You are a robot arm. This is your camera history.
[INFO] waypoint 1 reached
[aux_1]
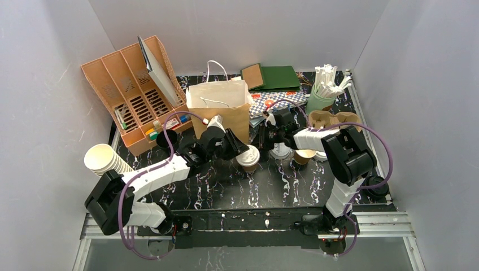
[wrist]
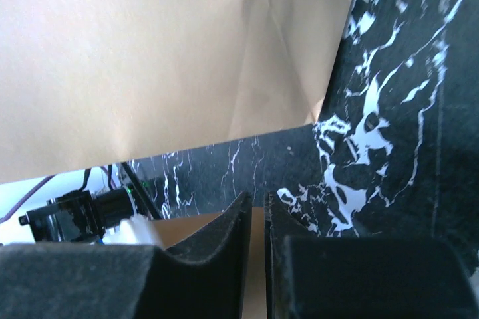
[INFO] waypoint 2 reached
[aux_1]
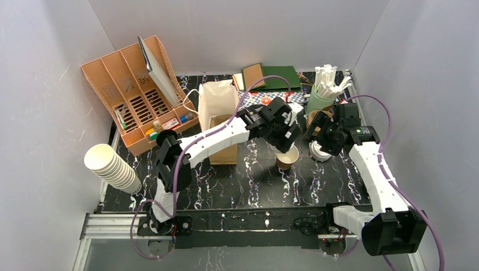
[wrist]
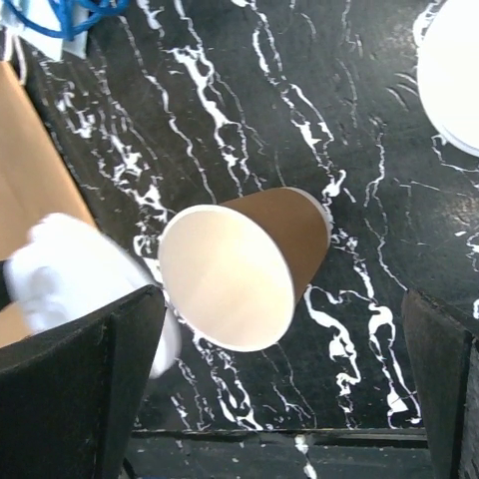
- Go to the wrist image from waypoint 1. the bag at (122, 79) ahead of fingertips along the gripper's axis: 0.019 m
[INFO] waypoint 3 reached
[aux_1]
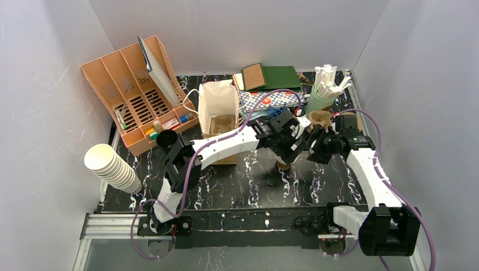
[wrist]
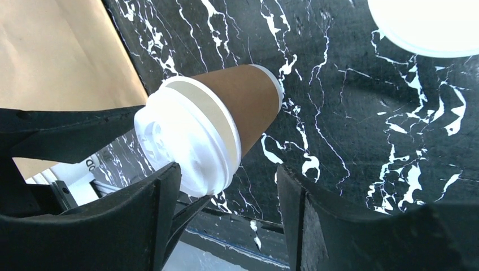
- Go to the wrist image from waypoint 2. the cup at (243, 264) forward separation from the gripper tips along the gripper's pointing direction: 0.051 m
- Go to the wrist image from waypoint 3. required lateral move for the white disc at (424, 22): right
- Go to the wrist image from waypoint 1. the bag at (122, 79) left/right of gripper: left
